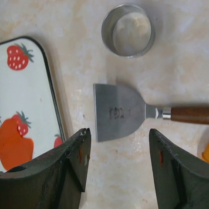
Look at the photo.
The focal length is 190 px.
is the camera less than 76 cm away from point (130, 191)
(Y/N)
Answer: Y.
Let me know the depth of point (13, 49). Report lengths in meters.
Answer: 0.360 m.
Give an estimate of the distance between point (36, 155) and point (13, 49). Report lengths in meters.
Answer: 0.208 m.
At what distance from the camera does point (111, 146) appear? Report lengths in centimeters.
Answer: 32.6 cm.
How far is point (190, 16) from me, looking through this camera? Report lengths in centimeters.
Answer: 24.3 cm.
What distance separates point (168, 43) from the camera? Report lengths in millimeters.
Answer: 260 mm.
